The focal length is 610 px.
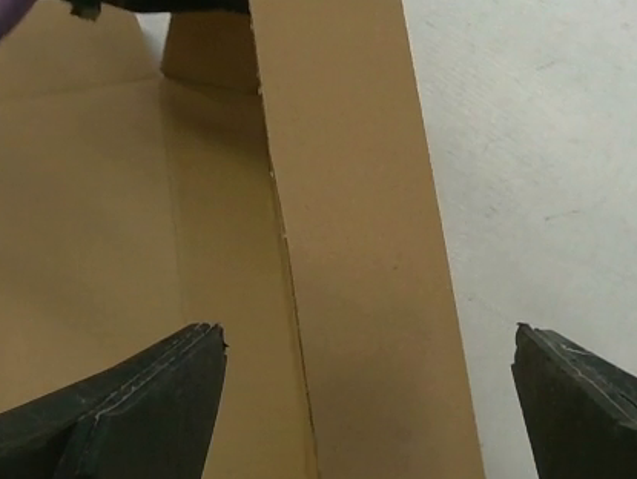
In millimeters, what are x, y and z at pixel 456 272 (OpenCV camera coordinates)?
(83, 20, 359)

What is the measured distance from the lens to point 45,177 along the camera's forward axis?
383 mm

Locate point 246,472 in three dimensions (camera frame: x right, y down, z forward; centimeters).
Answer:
(-4.0, 13.1, 34.7)

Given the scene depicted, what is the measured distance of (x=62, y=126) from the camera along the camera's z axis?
1.276ft

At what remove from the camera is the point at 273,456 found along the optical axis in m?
0.35

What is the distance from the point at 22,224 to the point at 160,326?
0.10 metres

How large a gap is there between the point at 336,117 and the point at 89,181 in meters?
0.24

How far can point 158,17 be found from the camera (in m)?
0.40

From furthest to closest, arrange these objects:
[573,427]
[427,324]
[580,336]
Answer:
[580,336]
[427,324]
[573,427]

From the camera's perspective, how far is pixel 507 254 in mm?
359

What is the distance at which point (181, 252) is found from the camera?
0.37 m

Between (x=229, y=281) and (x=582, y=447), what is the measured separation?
28.5cm

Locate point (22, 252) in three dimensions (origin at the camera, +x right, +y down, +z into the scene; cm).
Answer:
(-17.6, 0.8, 37.5)

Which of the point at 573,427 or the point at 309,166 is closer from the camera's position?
the point at 573,427

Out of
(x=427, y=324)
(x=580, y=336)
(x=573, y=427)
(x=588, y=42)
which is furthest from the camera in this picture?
(x=588, y=42)

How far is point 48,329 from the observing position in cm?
36.7

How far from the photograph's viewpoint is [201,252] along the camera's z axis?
14.55 inches

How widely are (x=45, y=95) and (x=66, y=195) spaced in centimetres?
6.8

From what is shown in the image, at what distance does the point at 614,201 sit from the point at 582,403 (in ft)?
0.99

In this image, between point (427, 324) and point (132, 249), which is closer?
point (427, 324)

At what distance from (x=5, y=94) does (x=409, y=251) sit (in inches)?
12.54

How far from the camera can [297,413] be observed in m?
0.35
